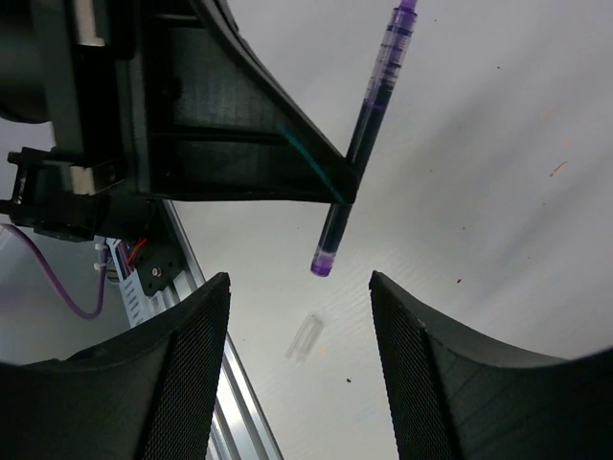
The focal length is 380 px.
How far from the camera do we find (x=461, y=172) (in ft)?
0.915

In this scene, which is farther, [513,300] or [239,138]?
[513,300]

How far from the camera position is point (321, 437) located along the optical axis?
0.982 ft

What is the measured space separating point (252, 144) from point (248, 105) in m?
0.014

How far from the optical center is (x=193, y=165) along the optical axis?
14.7cm

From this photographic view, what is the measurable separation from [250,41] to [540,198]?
13.98 inches

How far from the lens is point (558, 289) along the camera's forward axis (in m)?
0.233

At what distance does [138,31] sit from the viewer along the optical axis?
118mm

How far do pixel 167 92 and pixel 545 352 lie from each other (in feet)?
0.835

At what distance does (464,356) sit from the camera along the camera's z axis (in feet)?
0.232

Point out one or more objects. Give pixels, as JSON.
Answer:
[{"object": "small clear plastic tube", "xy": [306, 337]}]

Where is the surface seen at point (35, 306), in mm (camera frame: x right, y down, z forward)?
(-438, 122, 603)

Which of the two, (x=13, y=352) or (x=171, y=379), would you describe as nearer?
(x=171, y=379)

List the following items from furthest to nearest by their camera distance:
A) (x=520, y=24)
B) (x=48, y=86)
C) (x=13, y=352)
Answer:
1. (x=13, y=352)
2. (x=520, y=24)
3. (x=48, y=86)

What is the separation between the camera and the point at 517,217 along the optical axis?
0.253 m

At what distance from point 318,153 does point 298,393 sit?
24.2 cm

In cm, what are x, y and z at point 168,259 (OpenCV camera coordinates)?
(-15.6, 3.2, 42.7)

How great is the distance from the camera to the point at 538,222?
0.806ft
